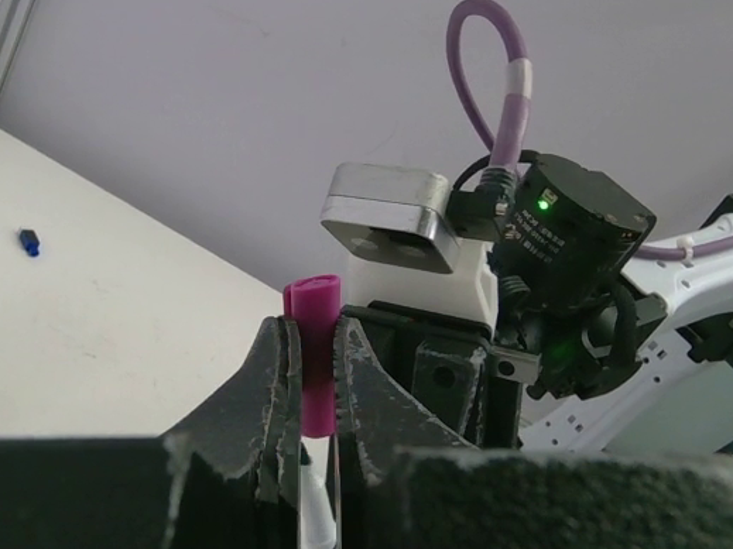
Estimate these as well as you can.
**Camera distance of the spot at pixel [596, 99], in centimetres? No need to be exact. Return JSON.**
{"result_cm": 77}

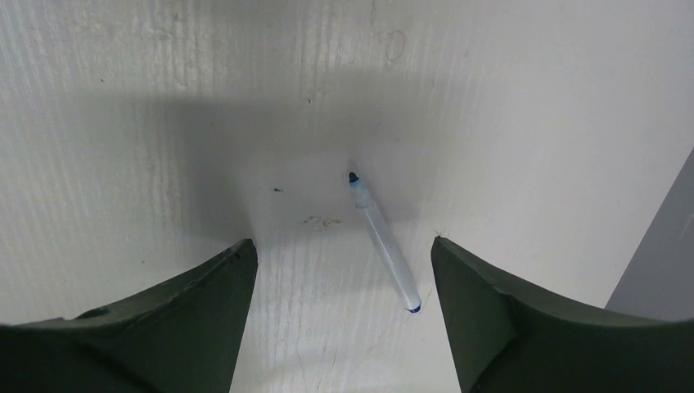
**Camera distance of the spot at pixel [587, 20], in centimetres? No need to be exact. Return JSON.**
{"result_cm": 14}

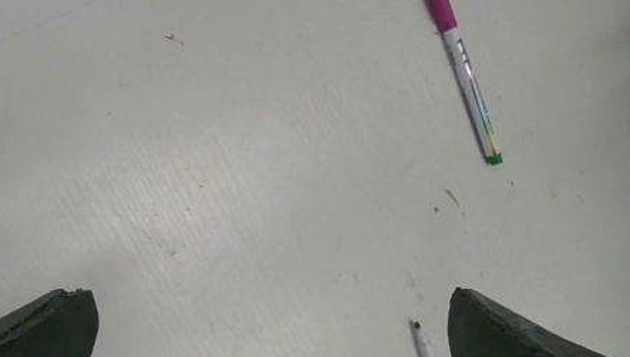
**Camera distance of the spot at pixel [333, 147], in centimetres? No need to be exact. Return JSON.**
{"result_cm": 39}

